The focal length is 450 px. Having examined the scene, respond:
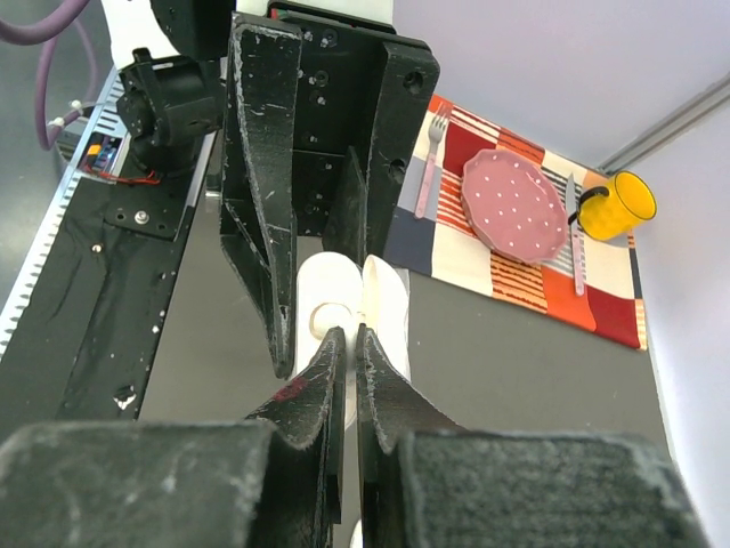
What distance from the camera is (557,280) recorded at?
0.676m

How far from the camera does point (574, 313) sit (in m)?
0.659

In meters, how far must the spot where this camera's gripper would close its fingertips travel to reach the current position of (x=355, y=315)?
0.015

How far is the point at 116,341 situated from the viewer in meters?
0.415

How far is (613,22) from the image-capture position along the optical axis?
626mm

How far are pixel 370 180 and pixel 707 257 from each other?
2.433ft

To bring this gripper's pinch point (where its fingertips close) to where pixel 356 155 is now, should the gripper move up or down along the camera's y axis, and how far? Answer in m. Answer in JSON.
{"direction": "up", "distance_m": 0.071}

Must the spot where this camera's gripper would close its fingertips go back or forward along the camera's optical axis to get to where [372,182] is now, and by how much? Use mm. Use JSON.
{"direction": "forward", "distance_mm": 25}

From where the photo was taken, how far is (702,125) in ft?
2.450

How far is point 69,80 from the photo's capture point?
1.618 feet

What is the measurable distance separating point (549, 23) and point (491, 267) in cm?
36.1

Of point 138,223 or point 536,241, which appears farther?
point 536,241

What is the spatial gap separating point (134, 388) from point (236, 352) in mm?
98

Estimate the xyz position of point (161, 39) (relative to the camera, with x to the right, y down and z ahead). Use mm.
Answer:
(-169, -198, 367)

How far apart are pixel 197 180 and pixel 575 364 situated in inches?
21.94

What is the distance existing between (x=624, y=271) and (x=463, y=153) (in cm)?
33.8

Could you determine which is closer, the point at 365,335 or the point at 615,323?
the point at 365,335

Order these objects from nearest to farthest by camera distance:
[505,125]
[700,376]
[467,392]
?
1. [467,392]
2. [700,376]
3. [505,125]

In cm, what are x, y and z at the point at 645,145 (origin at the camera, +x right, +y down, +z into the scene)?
(51.9, -24.4, 81.9)

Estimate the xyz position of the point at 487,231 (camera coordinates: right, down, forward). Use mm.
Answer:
(178, -67, 649)

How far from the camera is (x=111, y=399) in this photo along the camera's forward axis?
39.7 cm

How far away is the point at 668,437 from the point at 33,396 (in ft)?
2.603

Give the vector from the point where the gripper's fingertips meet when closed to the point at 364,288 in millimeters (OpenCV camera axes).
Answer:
(4, -16, 16)

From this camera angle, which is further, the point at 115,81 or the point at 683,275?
the point at 683,275

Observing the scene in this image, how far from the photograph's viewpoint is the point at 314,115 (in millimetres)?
179

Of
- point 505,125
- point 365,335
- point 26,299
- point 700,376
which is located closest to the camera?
point 365,335

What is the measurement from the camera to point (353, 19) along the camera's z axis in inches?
6.45
